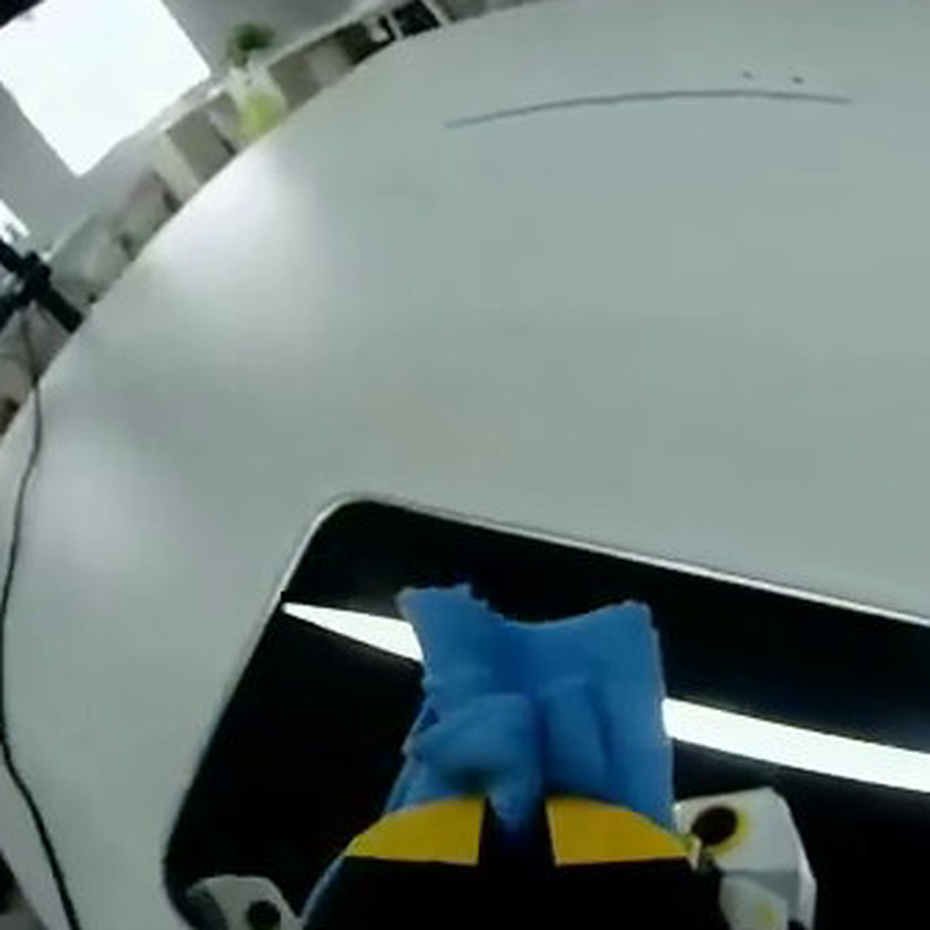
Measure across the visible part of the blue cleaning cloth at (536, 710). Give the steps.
Physical size ≈ 4.9 cm
Endpoints: (426, 704), (662, 719)
Size in the image = sqrt((662 - 426)^2 + (719 - 704)^2) = 236 px
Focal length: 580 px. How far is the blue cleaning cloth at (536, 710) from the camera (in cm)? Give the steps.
Depth = focal length * physical size / size in the image = 580 * 4.9 / 236 = 12.0 cm
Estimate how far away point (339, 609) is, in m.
0.179
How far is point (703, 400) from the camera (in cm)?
17.2
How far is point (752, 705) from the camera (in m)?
0.121
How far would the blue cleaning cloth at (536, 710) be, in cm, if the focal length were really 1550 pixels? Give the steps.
Depth = focal length * physical size / size in the image = 1550 * 4.9 / 236 = 32.2 cm
